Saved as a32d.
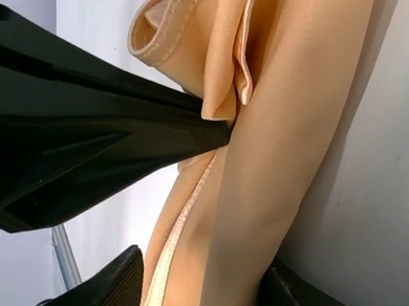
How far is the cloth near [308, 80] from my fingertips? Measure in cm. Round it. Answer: 7
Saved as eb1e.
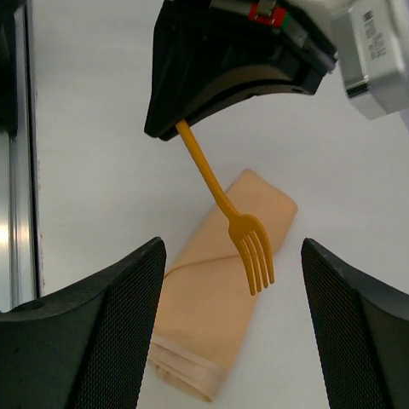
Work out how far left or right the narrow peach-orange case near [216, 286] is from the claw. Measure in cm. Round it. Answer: left: 2
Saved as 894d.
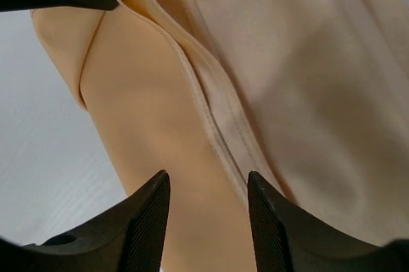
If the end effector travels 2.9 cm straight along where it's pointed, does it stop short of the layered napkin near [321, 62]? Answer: yes
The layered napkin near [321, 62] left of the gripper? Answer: no
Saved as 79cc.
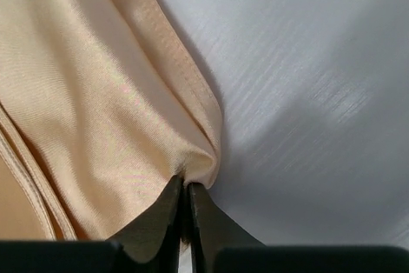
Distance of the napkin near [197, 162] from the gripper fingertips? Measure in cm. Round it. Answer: 2
